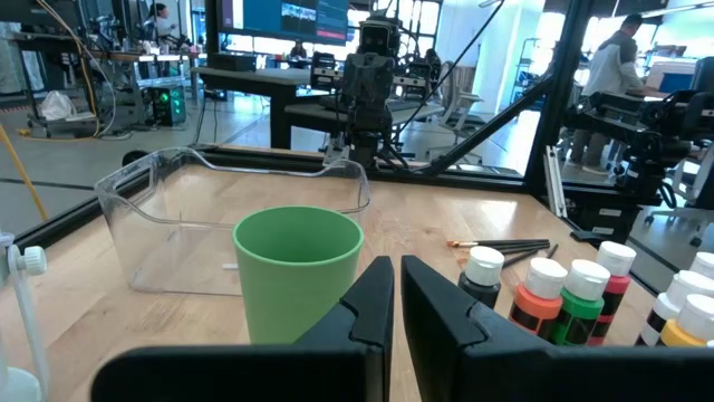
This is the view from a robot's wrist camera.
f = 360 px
If a robot asked for the item further right, in the camera's view, chose wrongly, which did it take, the red bottle near (616, 255) or the green cup?
the green cup
If the photo were cut along a vertical line running between the green cup and the red bottle near (616, 255), which piece would hold the red bottle near (616, 255), the left or right one?
right
